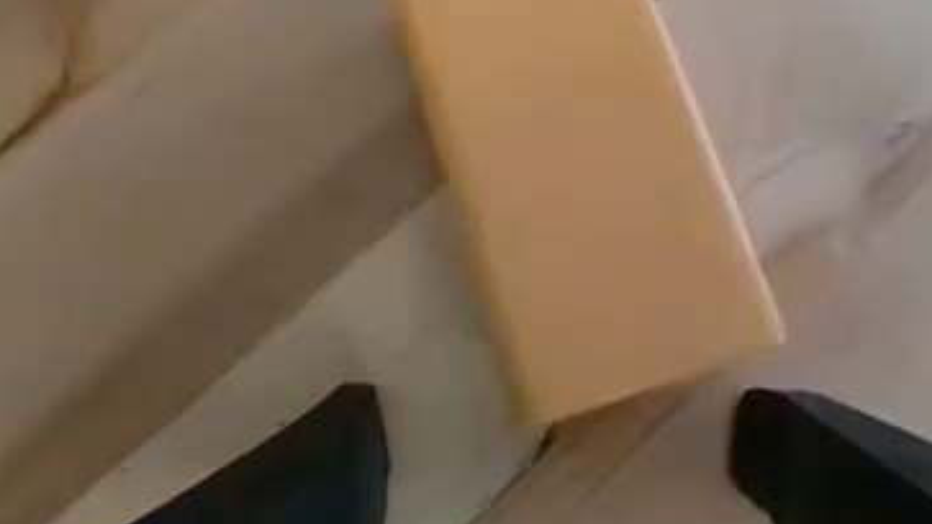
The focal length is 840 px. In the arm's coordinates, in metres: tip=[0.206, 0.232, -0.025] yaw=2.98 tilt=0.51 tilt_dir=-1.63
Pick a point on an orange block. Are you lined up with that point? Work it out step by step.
Orange block: pixel (584, 183)
Going straight down, the gripper lands at: (586, 417)
Gap right in the image: about -0.001 m
Gap up in the image: about 0.023 m
Image right, in the arm's axes = (cos(yaw), sin(yaw)) = (cos(2.98), sin(2.98)) = (-0.987, 0.161)
Image up, in the arm's axes = (-sin(yaw), cos(yaw)) = (-0.161, -0.987)
Move = gap right * image right + gap up * image up = -0.001 * (-0.987, 0.161) + 0.023 * (-0.161, -0.987) = (-0.003, -0.023) m
New position = tip + move = (0.206, 0.232) + (-0.003, -0.023) = (0.203, 0.209) m
Distance to move = sqrt((-0.003)^2 + (-0.023)^2) = 0.023 m
Lined up (within 0.02 m)? 0.023 >= 0.02, so no
